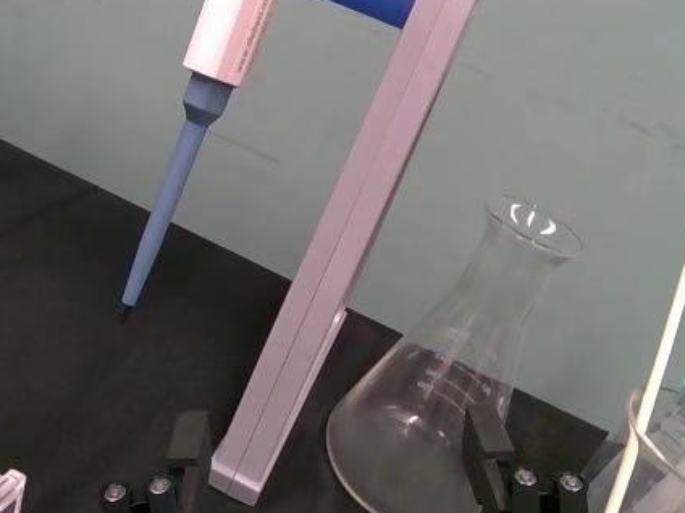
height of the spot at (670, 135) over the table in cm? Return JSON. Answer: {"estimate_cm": 16.3}
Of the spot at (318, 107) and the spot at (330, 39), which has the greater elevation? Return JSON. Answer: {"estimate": "spot at (330, 39)"}
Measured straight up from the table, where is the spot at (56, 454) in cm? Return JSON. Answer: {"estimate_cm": 0.0}
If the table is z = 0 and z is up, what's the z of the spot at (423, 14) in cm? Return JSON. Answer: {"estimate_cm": 21.2}
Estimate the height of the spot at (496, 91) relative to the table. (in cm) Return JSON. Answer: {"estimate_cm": 14.0}
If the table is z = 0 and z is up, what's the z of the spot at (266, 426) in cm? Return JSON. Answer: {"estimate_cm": 3.9}
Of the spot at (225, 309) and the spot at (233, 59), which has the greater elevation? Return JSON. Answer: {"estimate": "spot at (233, 59)"}
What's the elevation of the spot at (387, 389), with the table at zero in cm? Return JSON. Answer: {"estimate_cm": 5.8}
